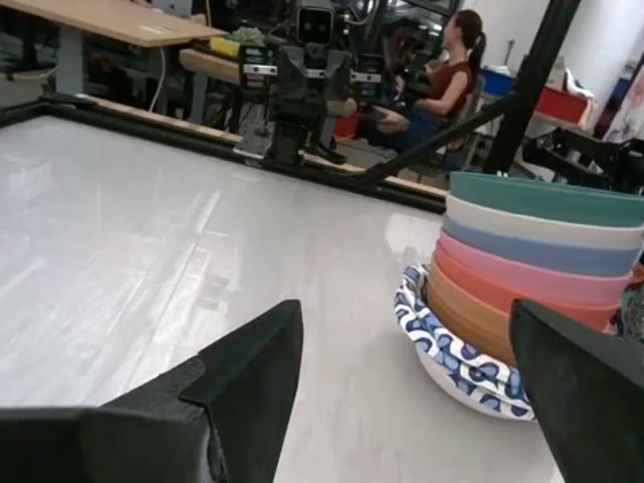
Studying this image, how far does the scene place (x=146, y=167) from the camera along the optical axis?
64.0 cm

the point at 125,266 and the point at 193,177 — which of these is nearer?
the point at 125,266

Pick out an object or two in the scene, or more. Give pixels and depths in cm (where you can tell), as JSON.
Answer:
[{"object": "seated person", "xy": [450, 73]}, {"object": "blue-patterned white bowls", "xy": [450, 365], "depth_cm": 30.6}]

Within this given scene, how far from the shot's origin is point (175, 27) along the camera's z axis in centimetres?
262.7

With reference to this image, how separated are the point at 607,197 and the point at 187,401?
12.17 inches

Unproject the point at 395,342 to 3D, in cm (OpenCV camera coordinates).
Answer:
(7.0, 9.7, 41.0)

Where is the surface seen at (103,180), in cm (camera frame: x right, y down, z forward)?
(-26.5, -7.5, 56.0)

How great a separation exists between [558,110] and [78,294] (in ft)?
13.727

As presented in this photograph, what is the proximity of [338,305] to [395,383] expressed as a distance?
0.110 metres

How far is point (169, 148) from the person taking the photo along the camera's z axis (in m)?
0.742

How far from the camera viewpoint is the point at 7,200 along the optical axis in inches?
18.02

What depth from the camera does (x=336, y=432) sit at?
11.72 inches

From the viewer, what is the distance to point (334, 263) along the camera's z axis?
1.724 ft

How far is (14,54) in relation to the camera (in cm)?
368.1

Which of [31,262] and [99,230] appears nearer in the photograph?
[31,262]

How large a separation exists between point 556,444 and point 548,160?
994mm

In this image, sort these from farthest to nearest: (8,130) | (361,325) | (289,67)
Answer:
(8,130)
(289,67)
(361,325)

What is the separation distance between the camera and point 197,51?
2452 millimetres
